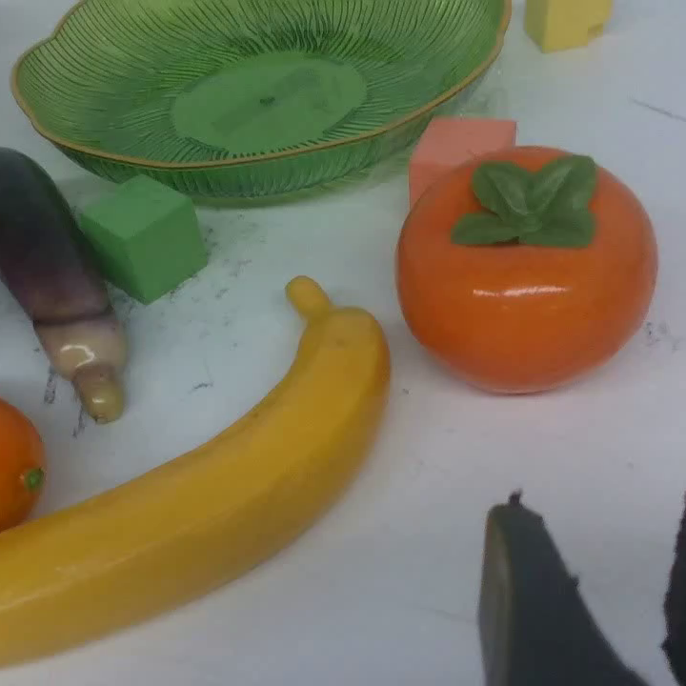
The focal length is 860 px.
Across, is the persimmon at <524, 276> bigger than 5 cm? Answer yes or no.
Yes

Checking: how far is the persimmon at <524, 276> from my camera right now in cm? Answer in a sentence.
In camera coordinates, the persimmon at <524, 276> has a depth of 25.5 cm.

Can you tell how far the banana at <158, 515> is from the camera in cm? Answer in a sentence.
The banana at <158, 515> lies at roughly 23.0 cm from the camera.

